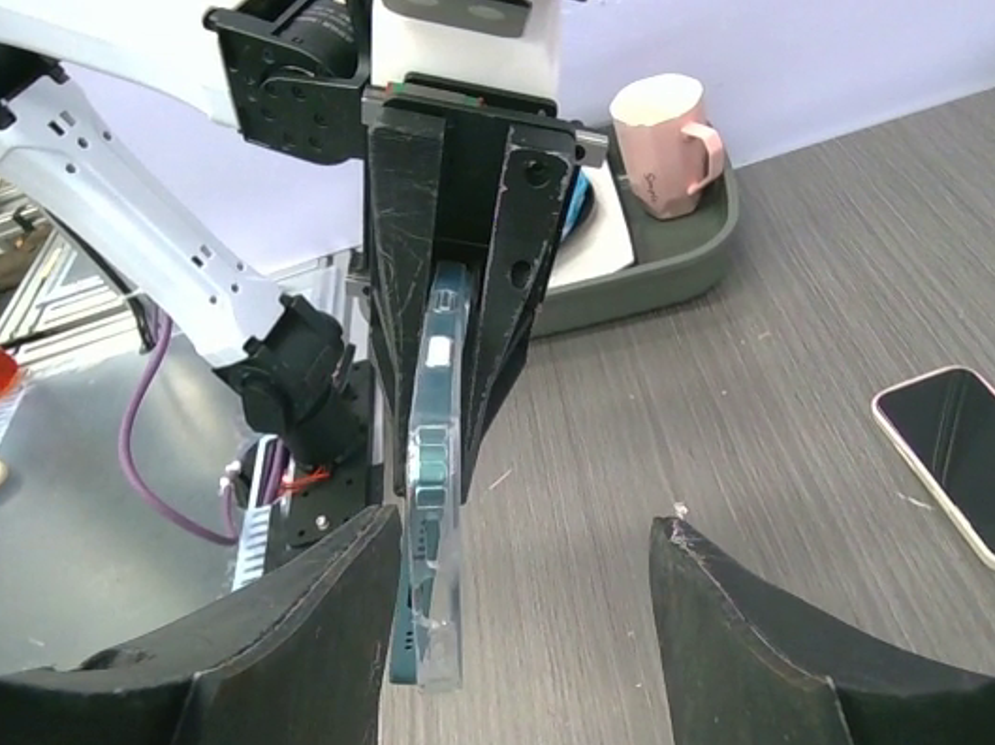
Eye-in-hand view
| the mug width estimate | 9 cm. |
